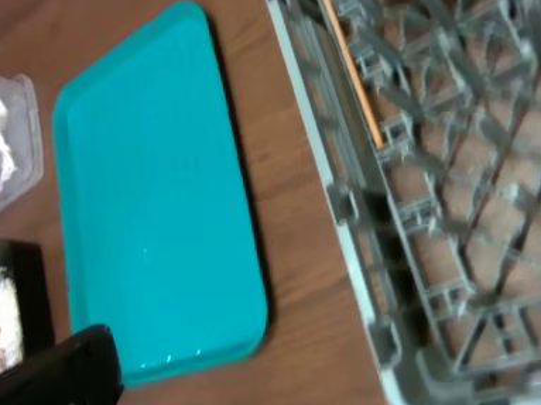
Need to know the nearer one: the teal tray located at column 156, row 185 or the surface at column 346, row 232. the surface at column 346, row 232
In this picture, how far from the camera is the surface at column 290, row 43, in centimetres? 34.7 centimetres
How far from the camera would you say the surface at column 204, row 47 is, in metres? 0.543 metres
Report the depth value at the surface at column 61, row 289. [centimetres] 66.1 centimetres
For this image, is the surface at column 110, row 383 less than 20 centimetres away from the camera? yes
